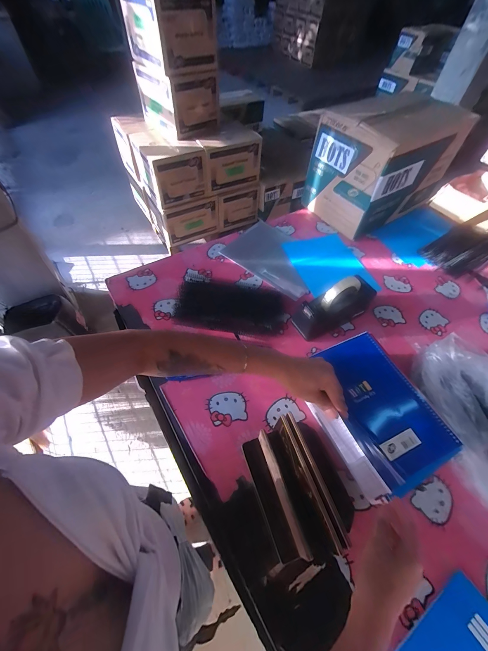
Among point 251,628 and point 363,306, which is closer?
point 363,306

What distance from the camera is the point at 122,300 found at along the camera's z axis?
0.763 meters

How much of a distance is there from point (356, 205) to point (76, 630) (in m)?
1.041

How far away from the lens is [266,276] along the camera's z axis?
84.9cm

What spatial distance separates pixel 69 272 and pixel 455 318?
2.425 m

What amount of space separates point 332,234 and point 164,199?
128.4 centimetres

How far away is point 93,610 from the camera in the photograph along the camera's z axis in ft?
0.679

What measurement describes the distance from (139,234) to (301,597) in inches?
99.49

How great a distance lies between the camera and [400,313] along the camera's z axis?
786 millimetres

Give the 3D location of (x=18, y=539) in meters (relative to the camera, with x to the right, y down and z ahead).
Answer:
(-0.154, 0.147, 0.186)

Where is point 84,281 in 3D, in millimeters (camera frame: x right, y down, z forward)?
(-1198, -331, 2049)

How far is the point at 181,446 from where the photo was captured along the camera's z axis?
0.558 meters

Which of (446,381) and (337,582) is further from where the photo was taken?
(446,381)

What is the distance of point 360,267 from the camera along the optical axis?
0.892m

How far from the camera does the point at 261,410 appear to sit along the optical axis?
1.978 feet

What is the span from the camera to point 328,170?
0.952 meters

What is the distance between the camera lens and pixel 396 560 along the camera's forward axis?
31.7 centimetres

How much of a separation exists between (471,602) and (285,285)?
724 millimetres

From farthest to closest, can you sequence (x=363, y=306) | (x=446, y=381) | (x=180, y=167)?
(x=180, y=167)
(x=363, y=306)
(x=446, y=381)

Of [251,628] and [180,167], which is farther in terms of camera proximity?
[180,167]

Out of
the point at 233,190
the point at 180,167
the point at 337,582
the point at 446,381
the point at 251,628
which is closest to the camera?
the point at 337,582

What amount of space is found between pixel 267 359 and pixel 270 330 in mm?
302

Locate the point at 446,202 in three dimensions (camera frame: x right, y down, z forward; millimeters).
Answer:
(1546, -941, 2078)
